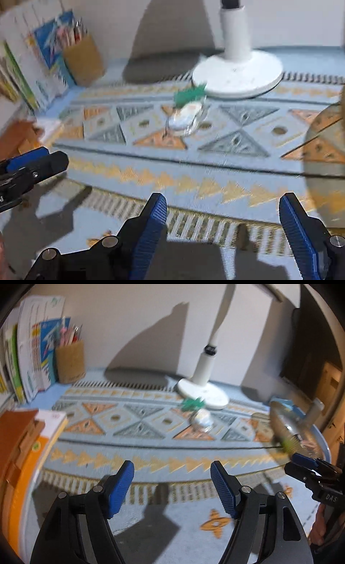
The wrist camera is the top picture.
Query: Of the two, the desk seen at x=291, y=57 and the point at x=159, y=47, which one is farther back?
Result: point at x=159, y=47
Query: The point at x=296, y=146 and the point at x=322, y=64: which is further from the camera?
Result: point at x=322, y=64
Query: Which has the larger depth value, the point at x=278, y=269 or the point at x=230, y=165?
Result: point at x=230, y=165
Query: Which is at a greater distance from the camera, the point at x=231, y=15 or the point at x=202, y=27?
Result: point at x=202, y=27
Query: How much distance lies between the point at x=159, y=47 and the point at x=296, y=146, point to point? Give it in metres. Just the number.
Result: 0.401
